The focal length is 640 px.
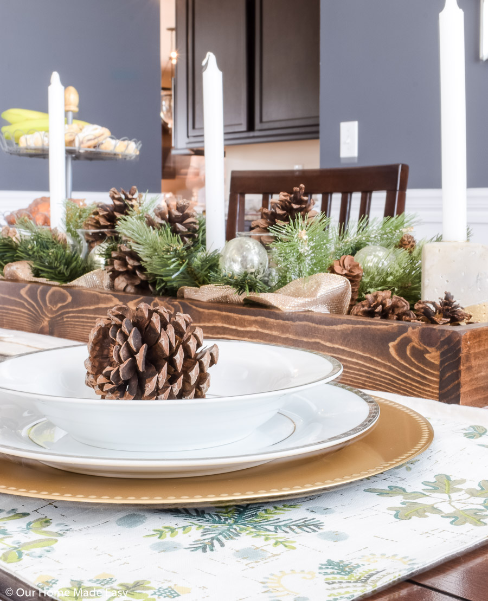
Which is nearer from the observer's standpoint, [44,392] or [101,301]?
[44,392]

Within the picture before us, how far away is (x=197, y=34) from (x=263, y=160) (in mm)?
961

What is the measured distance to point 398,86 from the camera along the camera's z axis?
2.41 m

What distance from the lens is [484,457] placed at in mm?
376

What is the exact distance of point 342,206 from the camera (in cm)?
139

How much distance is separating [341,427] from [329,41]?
8.34 ft

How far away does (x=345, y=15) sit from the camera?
8.35ft

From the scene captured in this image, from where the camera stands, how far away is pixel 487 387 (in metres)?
0.53

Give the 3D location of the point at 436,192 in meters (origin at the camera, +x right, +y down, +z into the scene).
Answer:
(0.71, -0.40, 2.34)

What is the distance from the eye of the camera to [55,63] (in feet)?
10.8

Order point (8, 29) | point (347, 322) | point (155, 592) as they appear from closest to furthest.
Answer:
point (155, 592), point (347, 322), point (8, 29)

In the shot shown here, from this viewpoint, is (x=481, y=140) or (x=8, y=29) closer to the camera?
(x=481, y=140)

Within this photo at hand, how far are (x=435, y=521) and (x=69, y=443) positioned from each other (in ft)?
0.65

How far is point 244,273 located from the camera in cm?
70

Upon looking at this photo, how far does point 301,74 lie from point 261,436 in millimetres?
3565

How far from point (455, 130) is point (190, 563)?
526 mm

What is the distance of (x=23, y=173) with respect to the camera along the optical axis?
3242mm

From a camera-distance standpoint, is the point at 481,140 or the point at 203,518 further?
the point at 481,140

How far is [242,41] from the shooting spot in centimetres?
389

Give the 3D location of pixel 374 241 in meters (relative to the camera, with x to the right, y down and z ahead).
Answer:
(0.17, -0.08, 0.84)

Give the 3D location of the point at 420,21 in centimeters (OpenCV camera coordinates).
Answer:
(64, -101, 231)

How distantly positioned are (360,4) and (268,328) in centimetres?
223

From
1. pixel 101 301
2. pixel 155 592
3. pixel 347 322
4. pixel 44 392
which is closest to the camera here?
pixel 155 592
